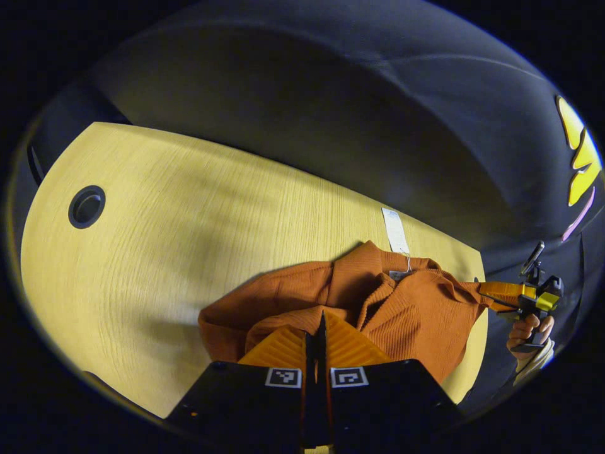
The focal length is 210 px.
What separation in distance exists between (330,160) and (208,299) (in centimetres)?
19.4

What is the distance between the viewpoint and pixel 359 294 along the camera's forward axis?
18.8 centimetres

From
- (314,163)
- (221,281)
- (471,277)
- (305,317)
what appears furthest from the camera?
(471,277)

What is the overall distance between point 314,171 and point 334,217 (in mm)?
65

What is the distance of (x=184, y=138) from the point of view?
18.5cm

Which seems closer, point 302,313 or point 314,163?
point 302,313

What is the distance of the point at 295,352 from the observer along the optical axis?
0.271 ft

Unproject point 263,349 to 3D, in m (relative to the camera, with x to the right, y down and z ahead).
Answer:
(-0.022, 0.071, 0.085)

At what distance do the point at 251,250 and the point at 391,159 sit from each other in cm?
17.1

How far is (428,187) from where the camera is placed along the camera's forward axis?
216mm

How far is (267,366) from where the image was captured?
2.78 inches

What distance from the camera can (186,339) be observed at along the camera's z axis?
0.409 ft

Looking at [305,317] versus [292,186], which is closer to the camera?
[305,317]

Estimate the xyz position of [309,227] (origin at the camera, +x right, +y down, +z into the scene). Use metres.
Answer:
(0.008, 0.000, 0.213)

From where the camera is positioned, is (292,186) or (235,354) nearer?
(235,354)

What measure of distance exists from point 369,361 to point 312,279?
4.64 inches

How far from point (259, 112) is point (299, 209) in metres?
0.119

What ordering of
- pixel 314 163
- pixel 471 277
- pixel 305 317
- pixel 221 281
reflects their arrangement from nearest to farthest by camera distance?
pixel 305 317 → pixel 221 281 → pixel 314 163 → pixel 471 277

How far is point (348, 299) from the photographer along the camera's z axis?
18.3 centimetres

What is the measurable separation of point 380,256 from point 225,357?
19.7 cm

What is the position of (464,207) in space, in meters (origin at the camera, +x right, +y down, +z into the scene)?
(0.254, -0.038, 0.241)

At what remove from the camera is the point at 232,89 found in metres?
0.118

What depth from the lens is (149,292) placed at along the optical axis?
0.412 feet
